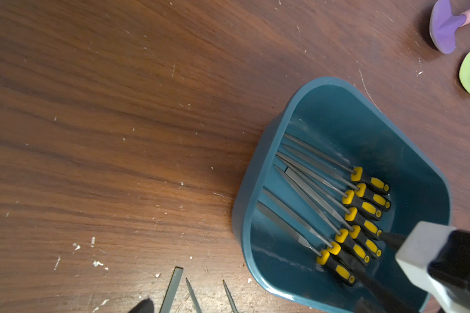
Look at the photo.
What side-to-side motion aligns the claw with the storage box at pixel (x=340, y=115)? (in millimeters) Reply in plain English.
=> Taken left-right from the claw, the storage box at pixel (x=340, y=115) is located 85 mm right.
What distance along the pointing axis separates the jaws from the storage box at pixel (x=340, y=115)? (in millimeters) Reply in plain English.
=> The storage box at pixel (x=340, y=115) lies ahead of the gripper tips, along the gripper axis, by 145 mm.
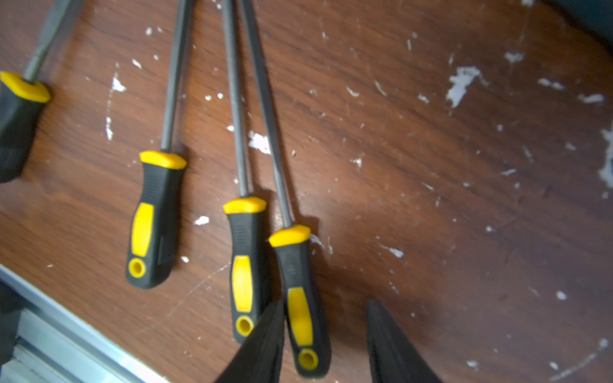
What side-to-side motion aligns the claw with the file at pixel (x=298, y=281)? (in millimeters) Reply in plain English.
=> Taken left-right from the claw, the file at pixel (x=298, y=281) is located 10 mm left.
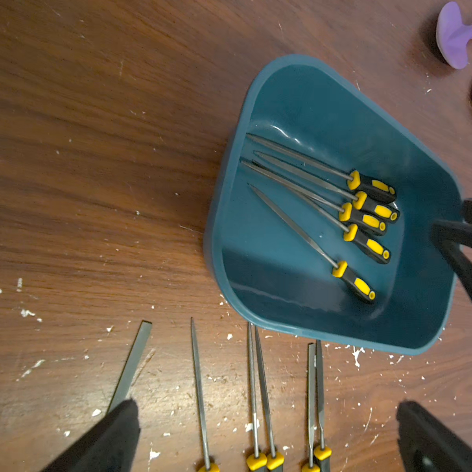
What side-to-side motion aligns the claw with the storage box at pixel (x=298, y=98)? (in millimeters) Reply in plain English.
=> Taken left-right from the claw, the storage box at pixel (x=298, y=98) is located 27 mm right.
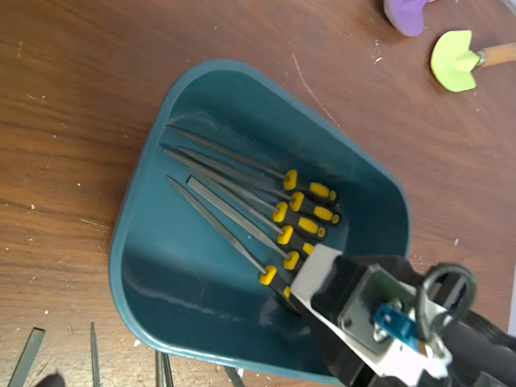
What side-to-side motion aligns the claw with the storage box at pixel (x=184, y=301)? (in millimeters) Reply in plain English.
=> Taken left-right from the claw, the storage box at pixel (x=184, y=301) is located 24 mm left.
